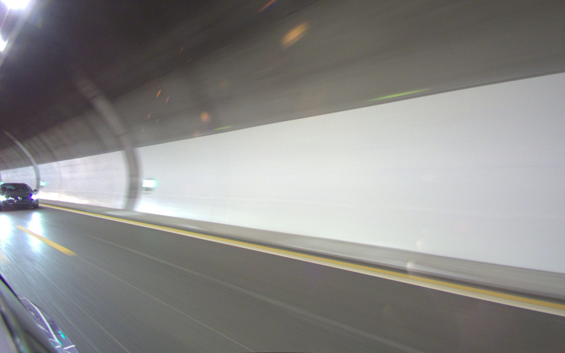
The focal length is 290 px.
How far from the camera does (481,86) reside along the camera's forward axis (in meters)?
5.10

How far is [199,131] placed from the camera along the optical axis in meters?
10.5

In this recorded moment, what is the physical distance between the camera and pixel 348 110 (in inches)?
265

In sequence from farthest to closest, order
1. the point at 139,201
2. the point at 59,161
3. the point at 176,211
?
the point at 59,161
the point at 139,201
the point at 176,211

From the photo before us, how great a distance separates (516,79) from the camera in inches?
188

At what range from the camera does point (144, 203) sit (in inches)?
541

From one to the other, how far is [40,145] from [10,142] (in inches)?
308

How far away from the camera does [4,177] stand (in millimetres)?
37991

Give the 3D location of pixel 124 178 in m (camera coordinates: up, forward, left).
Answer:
(-0.14, 15.52, 8.11)

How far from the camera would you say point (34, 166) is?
27.8 meters

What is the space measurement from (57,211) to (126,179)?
3638 millimetres

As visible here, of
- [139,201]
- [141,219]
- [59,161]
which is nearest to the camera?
[141,219]

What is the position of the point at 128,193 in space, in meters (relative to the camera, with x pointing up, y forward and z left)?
(-0.88, 15.06, 7.70)

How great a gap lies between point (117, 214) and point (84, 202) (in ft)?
26.1

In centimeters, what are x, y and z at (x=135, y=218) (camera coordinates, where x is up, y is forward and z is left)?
(-163, 1149, 556)

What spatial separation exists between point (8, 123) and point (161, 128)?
787 inches

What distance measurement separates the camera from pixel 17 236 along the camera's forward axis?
802 centimetres

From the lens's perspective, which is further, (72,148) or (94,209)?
(72,148)

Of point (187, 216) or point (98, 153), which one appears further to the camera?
point (98, 153)

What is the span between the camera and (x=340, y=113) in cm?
688

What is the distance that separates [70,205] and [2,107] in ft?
30.1

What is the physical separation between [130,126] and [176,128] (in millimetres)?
3557
